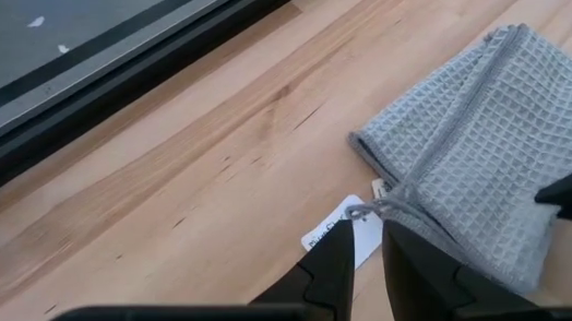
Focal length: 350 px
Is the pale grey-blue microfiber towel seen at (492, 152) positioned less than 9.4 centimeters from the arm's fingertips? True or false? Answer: False.
